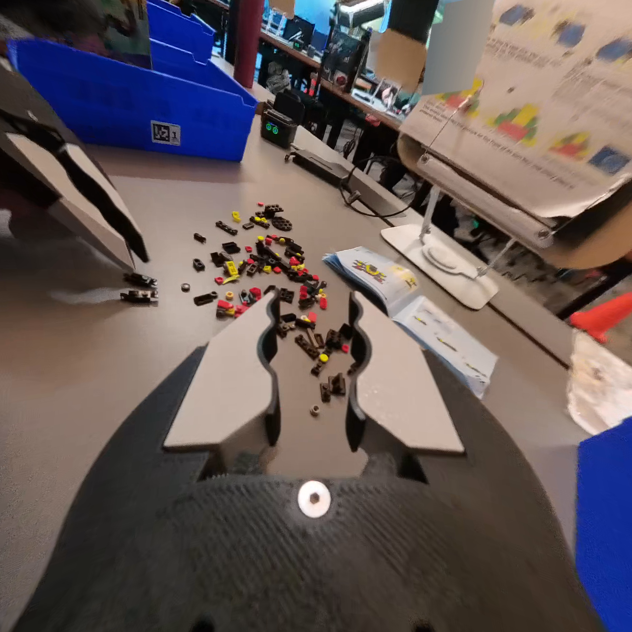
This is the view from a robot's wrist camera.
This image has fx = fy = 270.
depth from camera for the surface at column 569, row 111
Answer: Around 32 centimeters.
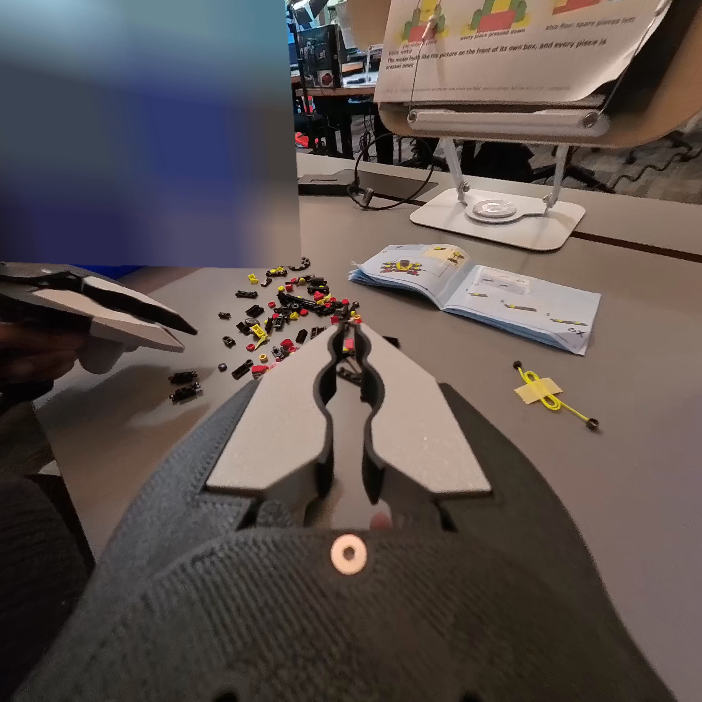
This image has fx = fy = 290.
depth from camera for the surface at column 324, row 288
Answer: Around 36 centimeters.
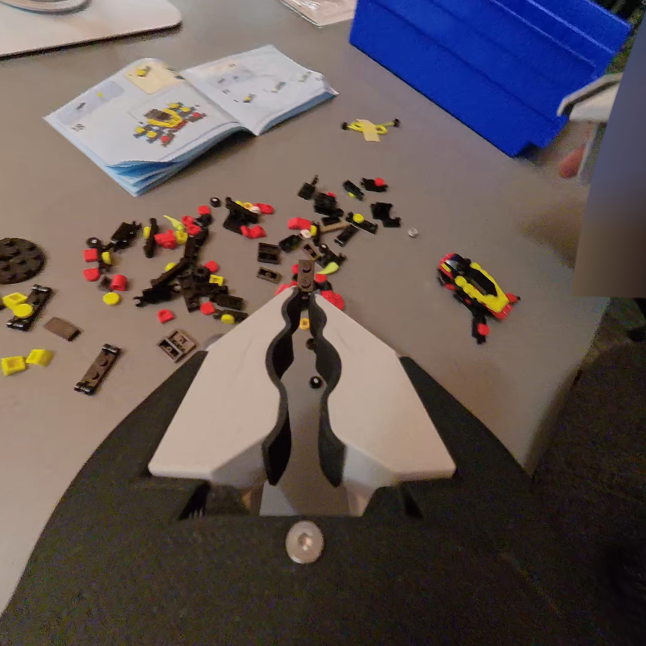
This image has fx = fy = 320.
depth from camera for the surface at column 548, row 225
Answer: Around 35 centimeters.
